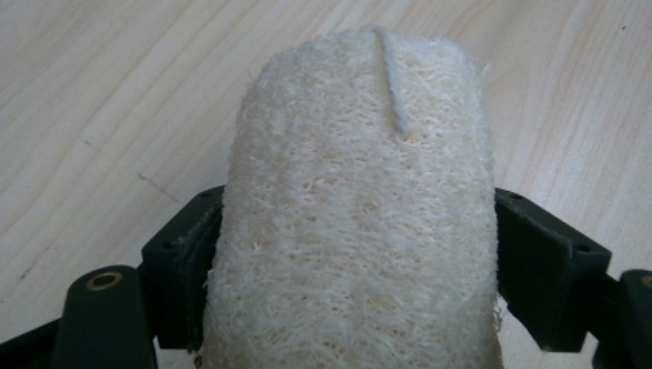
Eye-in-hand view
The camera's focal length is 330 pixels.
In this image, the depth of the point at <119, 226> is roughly 11.7 cm.
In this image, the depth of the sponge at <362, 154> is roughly 6.1 cm.
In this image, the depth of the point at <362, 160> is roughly 6.1 cm.
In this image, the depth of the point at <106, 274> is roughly 6.4 cm.
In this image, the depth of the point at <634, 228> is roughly 11.6 cm.
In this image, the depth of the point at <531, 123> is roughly 12.8 cm.
